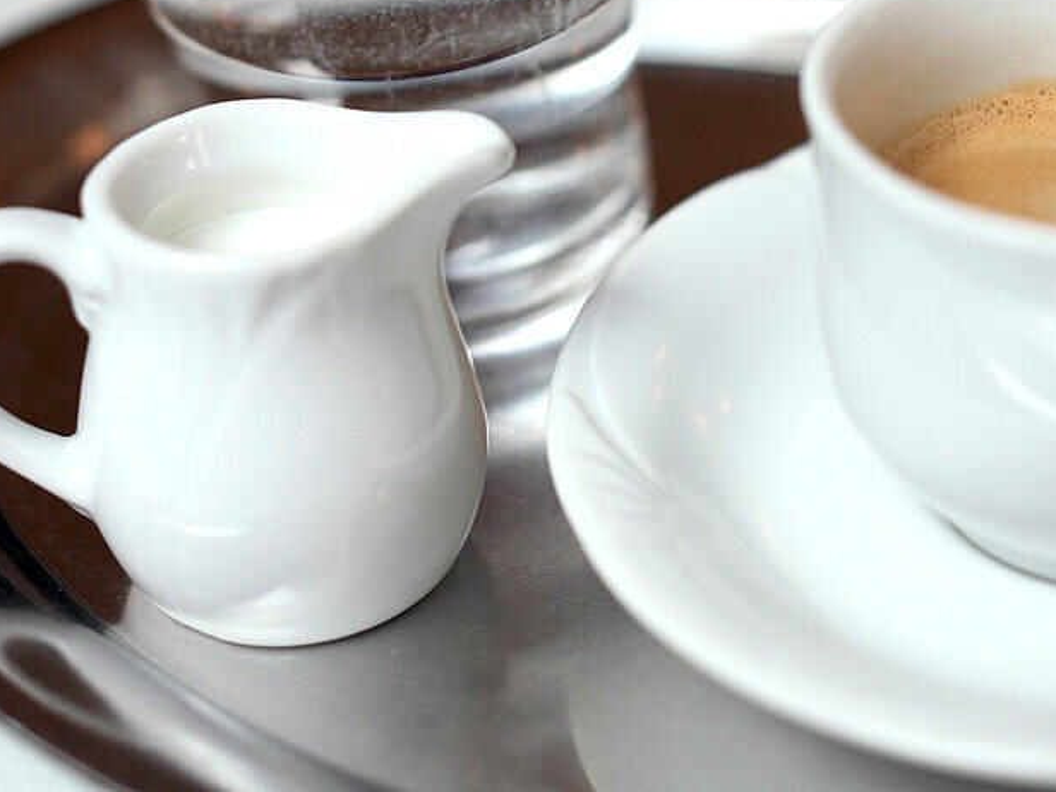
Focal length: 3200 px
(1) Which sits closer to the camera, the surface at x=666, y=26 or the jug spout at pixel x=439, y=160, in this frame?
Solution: The jug spout at pixel x=439, y=160.
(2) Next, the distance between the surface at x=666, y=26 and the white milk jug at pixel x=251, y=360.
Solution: 17.8 centimeters.
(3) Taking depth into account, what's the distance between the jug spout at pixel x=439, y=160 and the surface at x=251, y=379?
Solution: 3.4 centimeters.
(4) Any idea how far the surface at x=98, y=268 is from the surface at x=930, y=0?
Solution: 10.8 centimeters.
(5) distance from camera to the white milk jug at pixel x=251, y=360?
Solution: 37.4 centimeters.
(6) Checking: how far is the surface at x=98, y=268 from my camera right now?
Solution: 38.3 centimeters.
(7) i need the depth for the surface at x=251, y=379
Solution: 37.5 centimeters.
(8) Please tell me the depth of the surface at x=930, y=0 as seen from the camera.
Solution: 40.1 centimeters.
